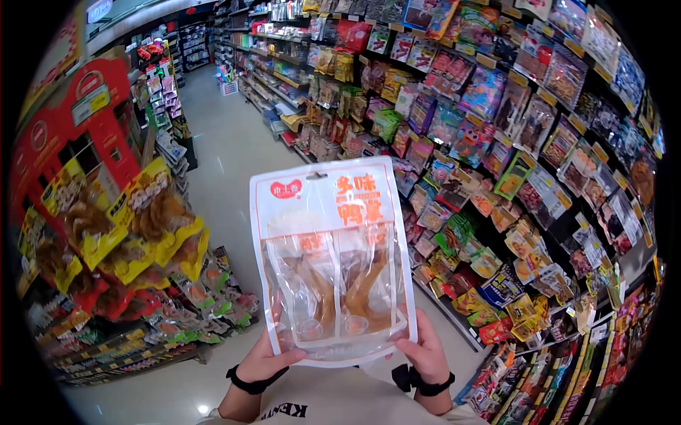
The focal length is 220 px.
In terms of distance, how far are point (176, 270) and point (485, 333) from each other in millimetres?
1755

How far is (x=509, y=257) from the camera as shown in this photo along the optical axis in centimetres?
102.6

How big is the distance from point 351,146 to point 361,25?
0.926 meters

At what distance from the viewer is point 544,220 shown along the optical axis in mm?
651

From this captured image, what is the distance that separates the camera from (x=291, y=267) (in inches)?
9.89

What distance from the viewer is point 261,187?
0.277 meters

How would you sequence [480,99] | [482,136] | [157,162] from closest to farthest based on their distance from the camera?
[157,162] → [480,99] → [482,136]

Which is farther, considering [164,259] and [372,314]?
[164,259]

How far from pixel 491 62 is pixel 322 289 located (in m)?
0.978

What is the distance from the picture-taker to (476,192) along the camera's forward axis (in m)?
0.982

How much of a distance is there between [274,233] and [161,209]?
30.9cm

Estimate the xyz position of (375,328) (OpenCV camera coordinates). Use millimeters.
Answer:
(46, 152, 244)

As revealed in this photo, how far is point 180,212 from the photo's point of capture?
392mm

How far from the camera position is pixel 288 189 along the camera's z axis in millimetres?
275

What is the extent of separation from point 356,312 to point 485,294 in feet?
4.063

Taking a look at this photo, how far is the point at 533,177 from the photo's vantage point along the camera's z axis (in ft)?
2.309

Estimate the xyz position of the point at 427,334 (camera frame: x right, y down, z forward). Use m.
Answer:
(0.119, 0.170, 0.241)

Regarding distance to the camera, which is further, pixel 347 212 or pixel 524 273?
pixel 524 273

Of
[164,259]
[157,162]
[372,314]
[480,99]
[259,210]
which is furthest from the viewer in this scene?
[480,99]

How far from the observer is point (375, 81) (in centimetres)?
127.0

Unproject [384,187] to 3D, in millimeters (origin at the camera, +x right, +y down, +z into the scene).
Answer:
(60, -28, 282)

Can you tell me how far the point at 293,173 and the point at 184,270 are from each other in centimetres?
43.8

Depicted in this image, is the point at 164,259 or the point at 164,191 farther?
the point at 164,259
